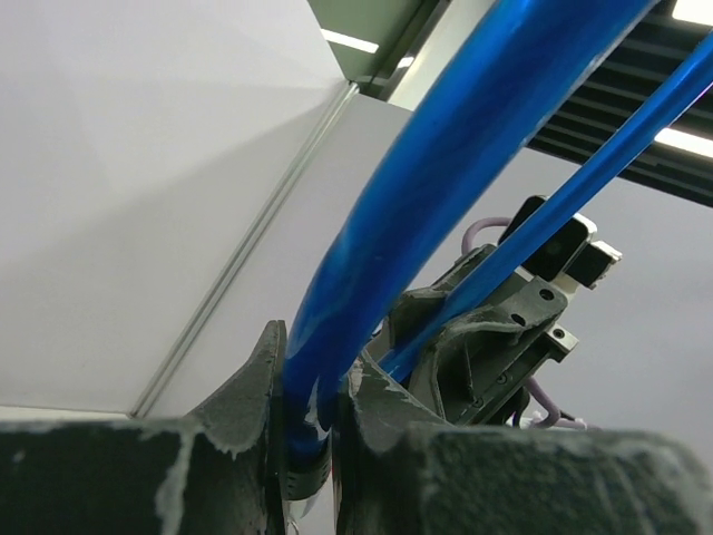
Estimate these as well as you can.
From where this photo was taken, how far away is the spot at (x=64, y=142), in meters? About 0.681 meters from the camera.
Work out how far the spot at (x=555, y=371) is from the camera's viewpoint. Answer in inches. Looks like 34.1 inches.
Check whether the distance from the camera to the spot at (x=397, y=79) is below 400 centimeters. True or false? True
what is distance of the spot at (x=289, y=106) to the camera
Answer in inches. Somewhere near 42.1 inches.
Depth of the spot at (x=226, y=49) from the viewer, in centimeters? Looks like 86.3 centimeters.
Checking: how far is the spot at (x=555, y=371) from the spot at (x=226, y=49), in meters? Approximately 0.824 meters.
